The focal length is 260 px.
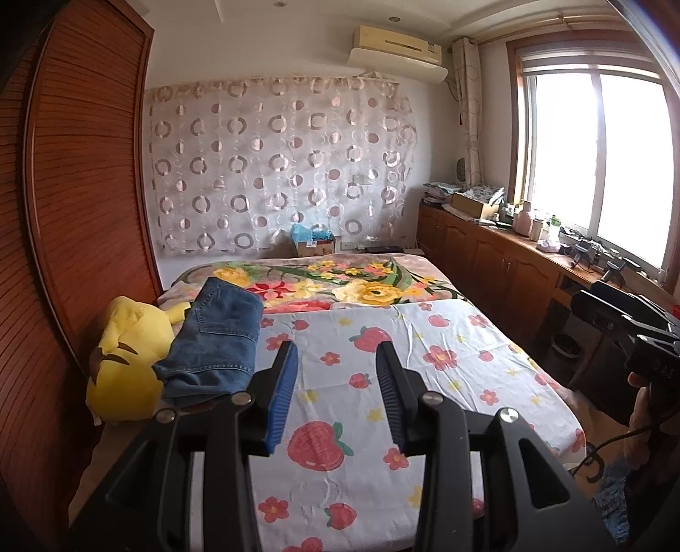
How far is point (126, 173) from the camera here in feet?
2.498

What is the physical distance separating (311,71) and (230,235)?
1519 mm

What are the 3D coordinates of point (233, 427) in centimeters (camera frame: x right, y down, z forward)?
(-2.9, 4.2, 6.2)

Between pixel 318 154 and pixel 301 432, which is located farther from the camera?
pixel 318 154

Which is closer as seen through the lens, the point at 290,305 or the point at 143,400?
the point at 143,400

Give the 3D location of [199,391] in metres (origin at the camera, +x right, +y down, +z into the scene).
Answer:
(-0.190, 0.151, 0.300)

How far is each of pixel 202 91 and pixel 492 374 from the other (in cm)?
235.9

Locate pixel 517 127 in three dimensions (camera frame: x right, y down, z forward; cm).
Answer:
(139.2, -119.7, 138.6)

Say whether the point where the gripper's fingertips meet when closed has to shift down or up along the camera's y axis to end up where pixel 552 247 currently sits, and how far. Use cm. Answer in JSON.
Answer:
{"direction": "up", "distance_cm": 24.0}

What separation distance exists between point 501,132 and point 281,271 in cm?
202.9

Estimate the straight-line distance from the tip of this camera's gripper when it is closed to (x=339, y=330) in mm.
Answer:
396

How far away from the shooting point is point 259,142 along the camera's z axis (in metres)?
1.749

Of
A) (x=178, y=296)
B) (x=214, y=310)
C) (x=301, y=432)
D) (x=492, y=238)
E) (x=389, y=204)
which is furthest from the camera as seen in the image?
(x=389, y=204)

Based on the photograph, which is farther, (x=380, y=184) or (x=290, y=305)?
(x=380, y=184)

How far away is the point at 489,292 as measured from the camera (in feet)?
5.157

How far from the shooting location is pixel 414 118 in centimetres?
192.8

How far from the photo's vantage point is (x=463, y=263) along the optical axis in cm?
183.1

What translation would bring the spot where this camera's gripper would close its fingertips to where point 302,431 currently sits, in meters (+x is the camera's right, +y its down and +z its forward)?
(-0.046, 0.166, 0.178)

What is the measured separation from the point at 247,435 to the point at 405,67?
8.016ft

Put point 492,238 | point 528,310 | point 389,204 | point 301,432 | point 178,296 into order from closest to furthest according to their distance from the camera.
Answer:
point 301,432 → point 178,296 → point 528,310 → point 492,238 → point 389,204

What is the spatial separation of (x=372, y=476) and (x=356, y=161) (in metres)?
2.132

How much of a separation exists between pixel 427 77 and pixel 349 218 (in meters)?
1.537

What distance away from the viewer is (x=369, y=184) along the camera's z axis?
2089 millimetres

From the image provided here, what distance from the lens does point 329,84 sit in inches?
64.77

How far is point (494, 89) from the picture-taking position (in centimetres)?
145.4

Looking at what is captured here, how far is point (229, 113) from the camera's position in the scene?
5.158 ft

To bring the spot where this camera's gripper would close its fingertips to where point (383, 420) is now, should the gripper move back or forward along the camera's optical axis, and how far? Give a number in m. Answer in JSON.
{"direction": "forward", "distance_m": 0.198}
